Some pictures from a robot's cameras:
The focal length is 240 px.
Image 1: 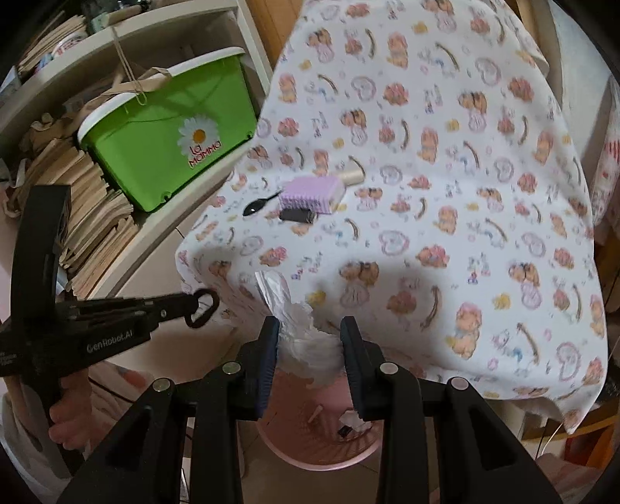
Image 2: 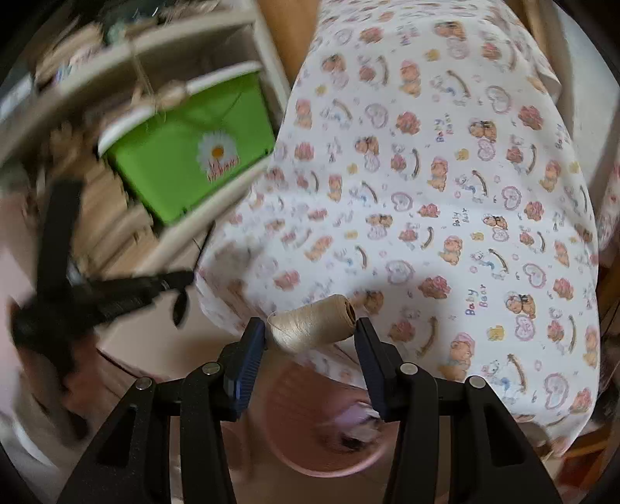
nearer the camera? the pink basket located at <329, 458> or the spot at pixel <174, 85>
spot at pixel <174, 85>

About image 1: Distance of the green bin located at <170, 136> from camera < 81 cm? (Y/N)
Y

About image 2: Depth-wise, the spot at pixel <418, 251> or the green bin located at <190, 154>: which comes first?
spot at pixel <418, 251>

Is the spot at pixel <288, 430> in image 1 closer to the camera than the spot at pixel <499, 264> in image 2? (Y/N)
N

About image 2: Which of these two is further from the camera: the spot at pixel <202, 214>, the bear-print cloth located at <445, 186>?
spot at pixel <202, 214>

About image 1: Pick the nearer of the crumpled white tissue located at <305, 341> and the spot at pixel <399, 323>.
crumpled white tissue located at <305, 341>

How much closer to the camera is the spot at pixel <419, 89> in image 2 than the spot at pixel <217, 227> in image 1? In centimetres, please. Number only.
13.7

